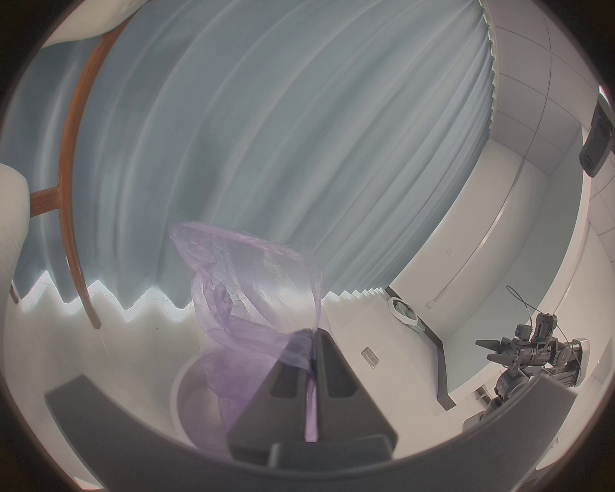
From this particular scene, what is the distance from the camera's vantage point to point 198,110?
22.9 centimetres

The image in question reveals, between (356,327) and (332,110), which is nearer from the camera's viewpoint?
(332,110)

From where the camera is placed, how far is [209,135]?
27.4 centimetres

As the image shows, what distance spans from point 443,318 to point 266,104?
2525 millimetres

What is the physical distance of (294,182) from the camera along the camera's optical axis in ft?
1.527

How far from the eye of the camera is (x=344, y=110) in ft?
1.237

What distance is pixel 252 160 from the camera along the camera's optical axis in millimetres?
362

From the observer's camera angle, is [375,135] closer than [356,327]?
Yes

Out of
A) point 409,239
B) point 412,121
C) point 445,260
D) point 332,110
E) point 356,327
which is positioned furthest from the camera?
point 445,260

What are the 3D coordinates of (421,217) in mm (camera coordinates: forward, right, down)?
(1169, 919, -227)

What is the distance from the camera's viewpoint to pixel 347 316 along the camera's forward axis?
3.608 ft

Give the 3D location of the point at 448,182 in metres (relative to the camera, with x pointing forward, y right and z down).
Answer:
(1.081, 1.191, -0.540)

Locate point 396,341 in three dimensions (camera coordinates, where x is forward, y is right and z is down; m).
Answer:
(1.165, 0.745, 0.797)

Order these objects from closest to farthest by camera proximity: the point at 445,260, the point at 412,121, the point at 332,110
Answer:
the point at 332,110
the point at 412,121
the point at 445,260

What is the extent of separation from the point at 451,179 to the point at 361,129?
4.282 feet

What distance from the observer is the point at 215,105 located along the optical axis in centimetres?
24.9

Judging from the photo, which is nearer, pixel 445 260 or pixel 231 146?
pixel 231 146

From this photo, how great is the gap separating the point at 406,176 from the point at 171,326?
1121 millimetres

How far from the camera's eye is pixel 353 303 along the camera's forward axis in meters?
1.314

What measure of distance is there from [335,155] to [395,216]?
618 mm

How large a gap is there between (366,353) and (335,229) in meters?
0.780

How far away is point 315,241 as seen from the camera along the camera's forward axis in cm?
64.6

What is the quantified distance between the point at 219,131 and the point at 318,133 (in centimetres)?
25.9
